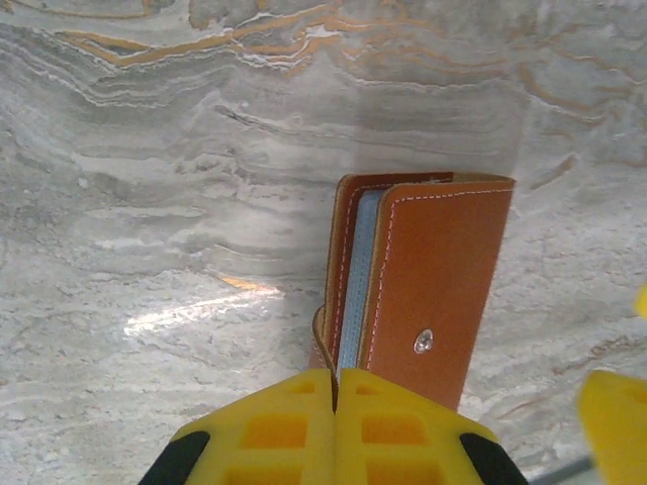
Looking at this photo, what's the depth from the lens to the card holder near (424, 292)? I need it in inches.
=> Somewhere near 5 inches.
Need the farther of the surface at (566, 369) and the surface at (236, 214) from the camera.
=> The surface at (566, 369) sits farther back.
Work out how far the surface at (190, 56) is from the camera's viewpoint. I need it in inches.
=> About 4 inches from the camera.
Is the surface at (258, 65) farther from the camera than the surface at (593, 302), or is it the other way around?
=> The more distant is the surface at (593, 302).
